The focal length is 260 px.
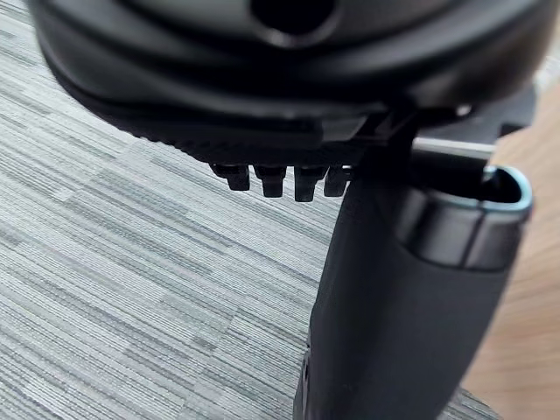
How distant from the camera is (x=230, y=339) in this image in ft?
1.70

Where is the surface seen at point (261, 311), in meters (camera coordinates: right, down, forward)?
(-0.064, 0.184, 0.554)

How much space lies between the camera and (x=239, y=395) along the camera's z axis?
475 millimetres

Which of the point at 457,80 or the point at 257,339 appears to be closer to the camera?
the point at 457,80

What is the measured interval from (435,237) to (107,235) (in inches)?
27.10

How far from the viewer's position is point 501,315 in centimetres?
31.0

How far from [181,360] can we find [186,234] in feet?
0.86

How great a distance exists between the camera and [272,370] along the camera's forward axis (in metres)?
0.50

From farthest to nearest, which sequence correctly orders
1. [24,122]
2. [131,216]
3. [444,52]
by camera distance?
[24,122] > [131,216] > [444,52]

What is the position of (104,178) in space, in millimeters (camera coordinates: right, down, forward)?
(-462, -112, 647)

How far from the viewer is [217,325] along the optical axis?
526 mm

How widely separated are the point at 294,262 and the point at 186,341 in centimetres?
27.6

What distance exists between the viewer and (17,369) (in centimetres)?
43.4

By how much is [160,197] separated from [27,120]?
1.464 ft

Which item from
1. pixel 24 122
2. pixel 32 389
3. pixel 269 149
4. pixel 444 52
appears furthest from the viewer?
pixel 24 122

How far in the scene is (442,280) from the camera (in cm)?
4.1

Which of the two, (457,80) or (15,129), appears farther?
(15,129)

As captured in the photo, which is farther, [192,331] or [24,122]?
[24,122]

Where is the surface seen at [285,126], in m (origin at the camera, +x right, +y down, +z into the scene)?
(-0.001, -0.018, 0.047)

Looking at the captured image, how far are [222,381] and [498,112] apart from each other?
1.832 ft

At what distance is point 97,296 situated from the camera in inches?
20.25

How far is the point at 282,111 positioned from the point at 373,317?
0.04 metres

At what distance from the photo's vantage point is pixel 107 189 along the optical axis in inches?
24.95
